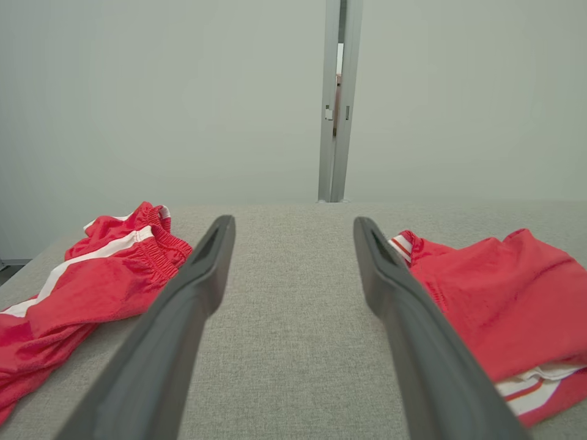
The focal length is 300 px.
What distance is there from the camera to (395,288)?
0.265 feet

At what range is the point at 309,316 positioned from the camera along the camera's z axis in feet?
0.954

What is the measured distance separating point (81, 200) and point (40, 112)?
0.245m

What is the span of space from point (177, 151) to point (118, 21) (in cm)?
31.6

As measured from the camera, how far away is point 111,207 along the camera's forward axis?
2.712 ft

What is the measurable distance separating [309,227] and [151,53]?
1.895 feet

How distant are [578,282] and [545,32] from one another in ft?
2.536

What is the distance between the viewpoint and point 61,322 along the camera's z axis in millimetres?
230

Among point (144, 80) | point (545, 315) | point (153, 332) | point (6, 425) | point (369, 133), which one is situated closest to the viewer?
point (153, 332)

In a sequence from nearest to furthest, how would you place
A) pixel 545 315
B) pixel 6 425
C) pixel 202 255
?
pixel 202 255, pixel 6 425, pixel 545 315

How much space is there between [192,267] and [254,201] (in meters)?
0.782

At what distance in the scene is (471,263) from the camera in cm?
28.3

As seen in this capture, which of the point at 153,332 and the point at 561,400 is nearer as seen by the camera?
the point at 153,332

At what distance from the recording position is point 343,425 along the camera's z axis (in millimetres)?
213

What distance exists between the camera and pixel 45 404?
215 millimetres

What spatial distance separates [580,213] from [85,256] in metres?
0.767

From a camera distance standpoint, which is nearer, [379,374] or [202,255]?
[202,255]

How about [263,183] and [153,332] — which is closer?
[153,332]

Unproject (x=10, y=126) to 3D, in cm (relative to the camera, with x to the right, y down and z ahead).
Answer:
(-72.6, -23.8, 70.5)

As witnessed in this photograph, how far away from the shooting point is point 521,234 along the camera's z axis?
0.320m

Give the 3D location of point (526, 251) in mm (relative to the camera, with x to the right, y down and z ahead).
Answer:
(227, 31, 292)

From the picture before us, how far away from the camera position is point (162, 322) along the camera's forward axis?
2.58 inches

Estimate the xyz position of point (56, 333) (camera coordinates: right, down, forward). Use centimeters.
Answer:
(-18.9, 9.1, 22.8)
